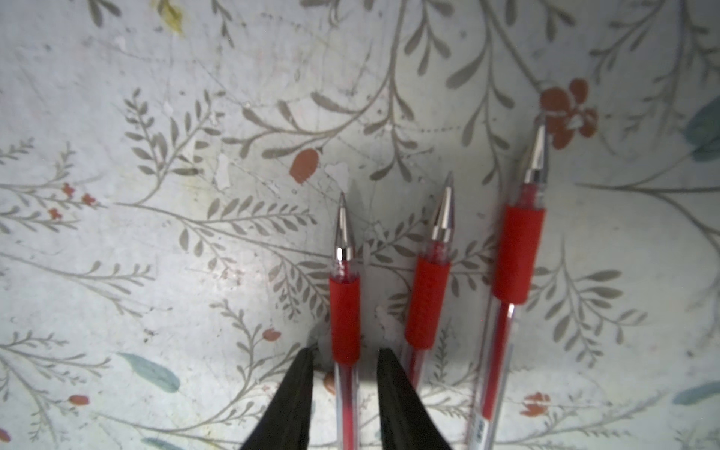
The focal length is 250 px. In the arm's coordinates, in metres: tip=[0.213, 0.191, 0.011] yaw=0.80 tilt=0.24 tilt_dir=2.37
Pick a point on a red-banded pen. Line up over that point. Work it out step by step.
Red-banded pen: at (433, 260)
Going straight down, the gripper lands at: (350, 364)
Error right in the image ≈ 0.026 m
Error up in the image ≈ 0.042 m
Image right, in the arm's axes = (cos(yaw), sin(yaw)) = (cos(0.80), sin(0.80)) = (0.697, 0.717)
Image up, in the arm's axes = (-sin(yaw), cos(yaw)) = (-0.717, 0.697)
Move = error right · image right + error up · image up = 0.026 · (0.697, 0.717) + 0.042 · (-0.717, 0.697) = (-0.012, 0.048) m
New position = tip + move = (0.213, 0.191) + (-0.012, 0.048) = (0.201, 0.239) m
Distance to move = √((-0.012)² + 0.048²) = 0.049 m
Lined up already (within 0.02 m)? 0.049 ≥ 0.02, so no
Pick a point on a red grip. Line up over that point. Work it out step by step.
Red grip: at (523, 221)
Going straight down, the gripper lands at: (350, 364)
Error right in the image ≈ 0.052 m
Error up in the image ≈ 0.054 m
Image right, in the arm's axes = (cos(yaw), sin(yaw)) = (cos(0.80), sin(0.80)) = (0.697, 0.717)
Image up, in the arm's axes = (-sin(yaw), cos(yaw)) = (-0.717, 0.697)
Move = error right · image right + error up · image up = 0.052 · (0.697, 0.717) + 0.054 · (-0.717, 0.697) = (-0.002, 0.075) m
New position = tip + move = (0.213, 0.191) + (-0.002, 0.075) = (0.211, 0.266) m
Distance to move = √((-0.002)² + 0.075²) = 0.075 m
Lined up already (within 0.02 m)? 0.075 ≥ 0.02, so no
